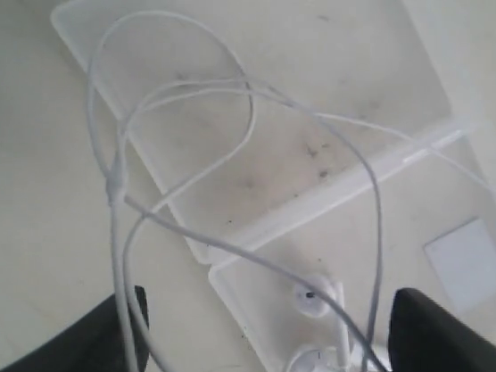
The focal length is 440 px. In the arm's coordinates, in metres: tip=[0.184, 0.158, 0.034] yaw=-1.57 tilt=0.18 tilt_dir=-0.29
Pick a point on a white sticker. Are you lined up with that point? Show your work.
White sticker: pixel (467, 264)
Where the gripper would land: (259, 256)
Error right in the picture ≈ 0.083 m
Error up in the picture ≈ -0.003 m
Picture right, in the arm's axes = (cos(yaw), sin(yaw)) = (cos(-1.57), sin(-1.57)) = (0.001, -1.000)
Picture up, in the arm's axes = (-sin(yaw), cos(yaw)) = (1.000, 0.001)
Move = error right × picture right + error up × picture up = 0.083 × (0.001, -1.000) + (-0.003) × (1.000, 0.001) = (-0.003, -0.083) m
Target = tip + move = (0.184, 0.158) + (-0.003, -0.083) = (0.181, 0.075) m
Length of the move = √((-0.003)² + (-0.083)²) = 0.083 m
Lined up (within 0.02 m)? 0.083 ≥ 0.02, so no
